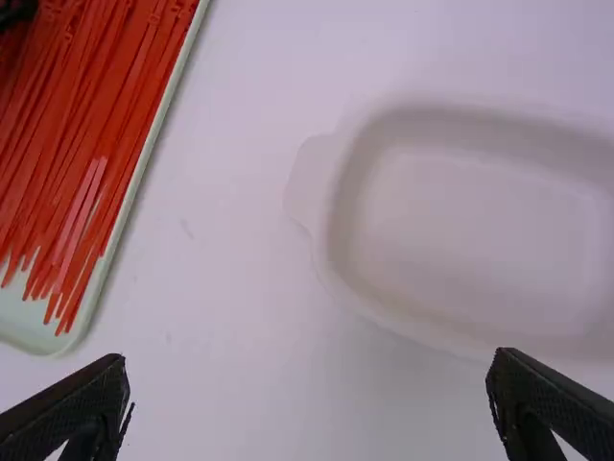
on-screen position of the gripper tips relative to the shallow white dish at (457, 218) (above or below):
below
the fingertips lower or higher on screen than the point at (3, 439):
higher
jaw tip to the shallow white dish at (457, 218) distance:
19 cm
